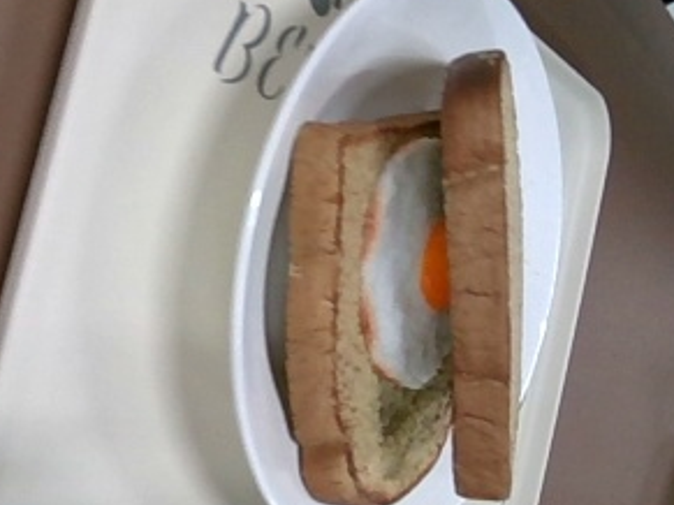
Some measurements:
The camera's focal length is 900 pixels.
the spot at pixel (587, 93) distance from viewpoint	504 mm
measured depth of the spot at pixel (283, 237)	316 mm
closer to viewer the spot at pixel (193, 492) vs the spot at pixel (170, 56)	The spot at pixel (170, 56)
